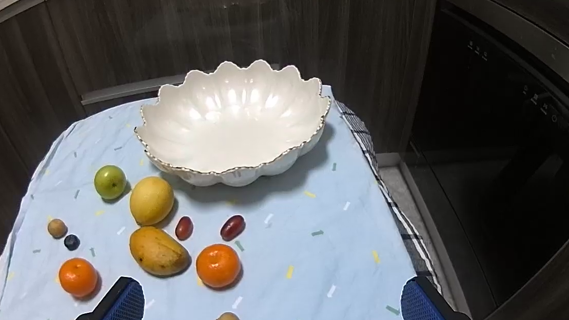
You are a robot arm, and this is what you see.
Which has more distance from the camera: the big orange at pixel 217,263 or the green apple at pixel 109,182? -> The green apple
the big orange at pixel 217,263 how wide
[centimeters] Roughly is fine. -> 4 cm
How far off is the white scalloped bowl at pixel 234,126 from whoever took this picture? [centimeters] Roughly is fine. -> 51 cm
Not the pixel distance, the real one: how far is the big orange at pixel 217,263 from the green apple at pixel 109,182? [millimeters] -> 209 mm
